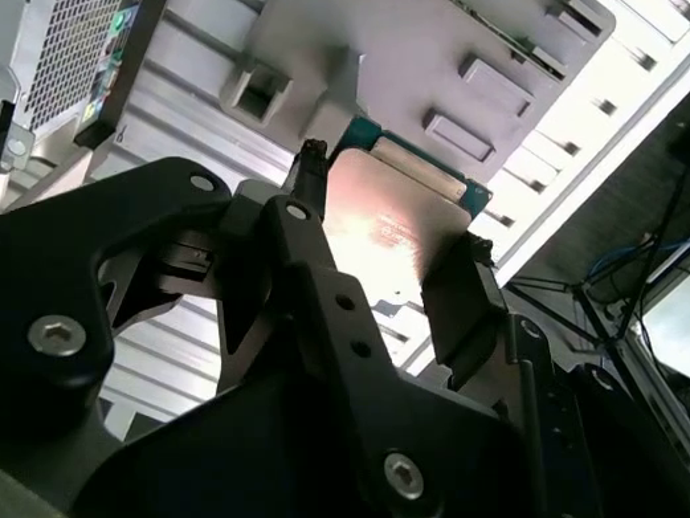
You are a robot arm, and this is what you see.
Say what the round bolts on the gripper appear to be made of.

The bolts appear to be made of metal.

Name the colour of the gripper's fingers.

The gripper's fingers are black.

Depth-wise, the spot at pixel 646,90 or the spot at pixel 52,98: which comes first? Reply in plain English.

The spot at pixel 52,98, by the look of it.

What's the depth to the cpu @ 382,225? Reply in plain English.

Somewhere near 146 millimeters.

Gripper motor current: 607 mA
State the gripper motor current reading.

607 mA

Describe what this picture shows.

A black robotic gripper holds a flat, shiny metal-topped component that looks like a computer processor, above a grey plastic fixture and a ribbed pale surface.

